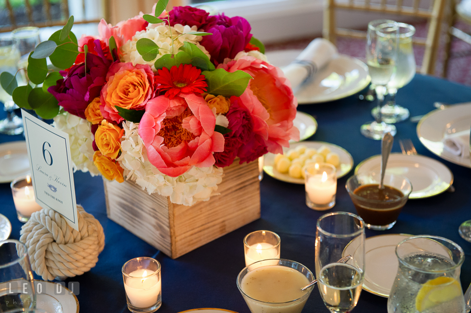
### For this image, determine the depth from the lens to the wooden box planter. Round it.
roughly 3 feet

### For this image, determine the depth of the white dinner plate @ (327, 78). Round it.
roughly 5 feet

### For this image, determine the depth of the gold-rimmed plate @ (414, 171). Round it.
roughly 4 feet

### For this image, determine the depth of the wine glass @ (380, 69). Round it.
roughly 4 feet

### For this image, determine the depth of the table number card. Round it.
roughly 3 feet

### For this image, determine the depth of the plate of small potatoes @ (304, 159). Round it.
roughly 4 feet

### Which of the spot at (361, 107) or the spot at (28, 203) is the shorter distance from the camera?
the spot at (28, 203)

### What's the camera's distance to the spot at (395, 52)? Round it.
roughly 4 feet

